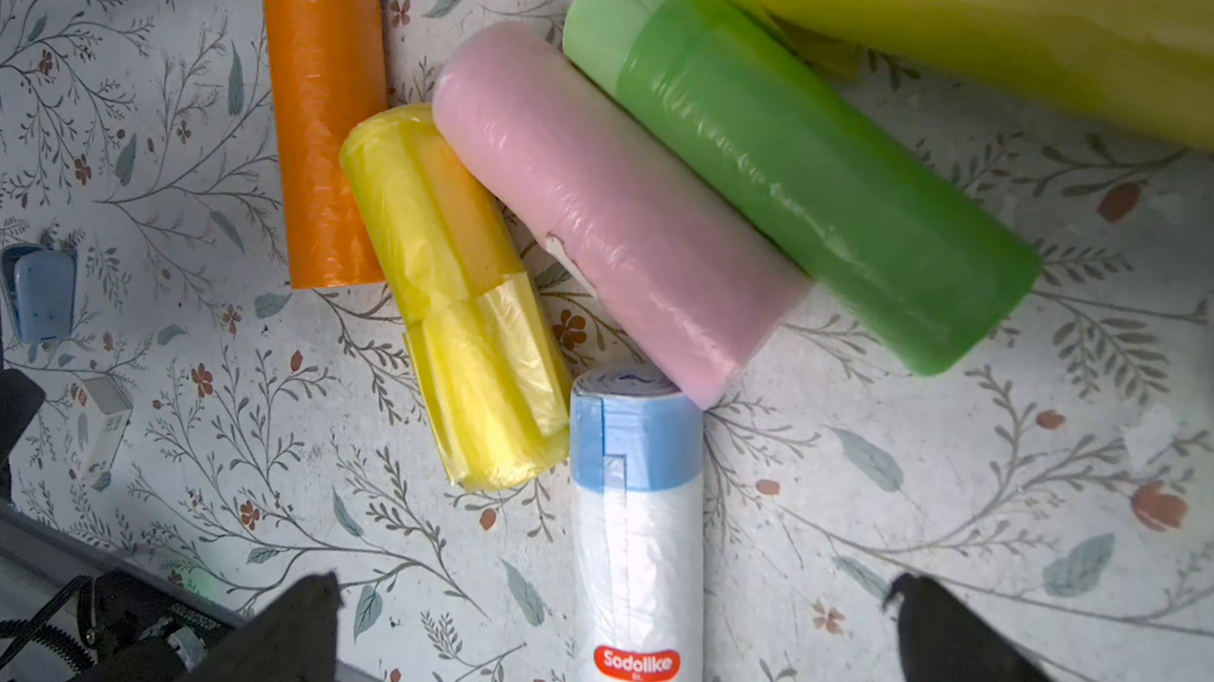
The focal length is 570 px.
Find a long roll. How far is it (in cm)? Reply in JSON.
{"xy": [637, 579], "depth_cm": 18.4}
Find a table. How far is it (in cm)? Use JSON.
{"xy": [979, 490], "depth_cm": 17.8}
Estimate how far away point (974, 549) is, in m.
0.179
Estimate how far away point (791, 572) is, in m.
0.203
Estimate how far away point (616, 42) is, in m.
0.172
